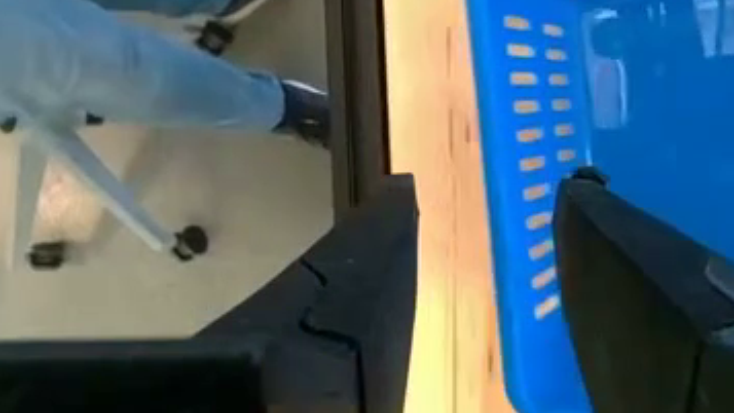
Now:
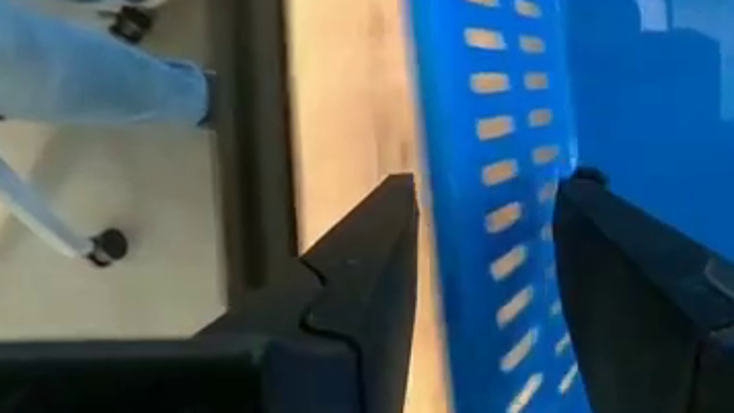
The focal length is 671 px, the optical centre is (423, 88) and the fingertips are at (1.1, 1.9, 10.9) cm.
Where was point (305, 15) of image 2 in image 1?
[396, 35]
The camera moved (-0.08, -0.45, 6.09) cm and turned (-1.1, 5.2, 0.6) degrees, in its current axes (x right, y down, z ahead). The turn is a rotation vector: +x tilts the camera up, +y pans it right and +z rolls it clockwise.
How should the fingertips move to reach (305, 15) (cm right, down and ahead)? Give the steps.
Same point in image 1: (396, 35)
Lens distortion: small
Without the rotation = (396, 35) rotated by (1.1, -5.2, -0.6) degrees = (334, 22)
Disparity in x = 334 - 305 = 29 px
Pixels from centre = 334 - 423 = -89 px
Depth = (focal length · move right - pixels from centre · move ahead) / disparity = (671 · (-0.08) - (-89) · 6.09) / 29 = (-53.68 - (-542.01)) / 29 = 488.33 / 29 = 16.8 cm
Right of the camera = (x - centre x) · depth / focal length = (305 - 423) · 16.8 / 671 = -3.0 cm
Down from the camera = (y - centre y) · depth / focal length = (15 - 88) · 16.8 / 671 = -1.8 cm
Offset = (right, down, depth) - fingertips = (-3.0, -1.8, 16.8) - (1.1, 1.9, 10.9) = (-4.1, -3.7, 5.9) cm
If I closed now, would that point be between the fingertips? no
